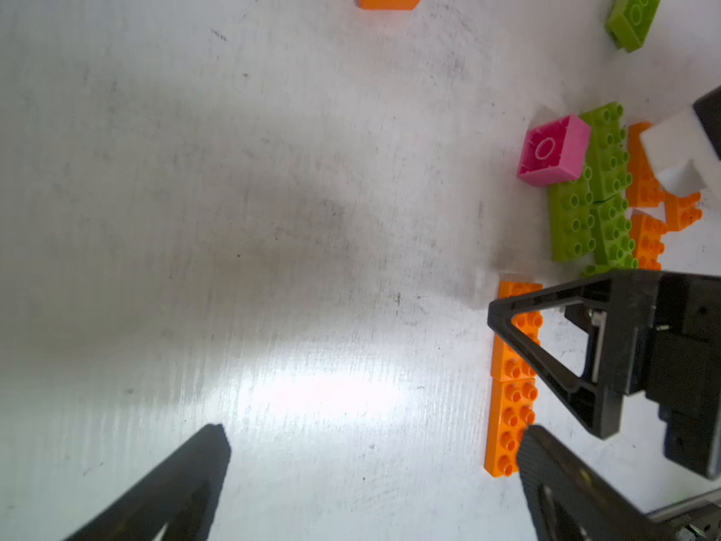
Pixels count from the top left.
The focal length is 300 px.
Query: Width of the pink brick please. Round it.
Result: The pink brick is approximately 0.04 m in width.
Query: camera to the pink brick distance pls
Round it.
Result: Along the camera's viewing axis, the pink brick is 0.19 m out.
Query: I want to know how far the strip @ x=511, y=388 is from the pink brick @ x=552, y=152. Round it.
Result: The distance separating the strip and the pink brick is roughly 0.15 m.
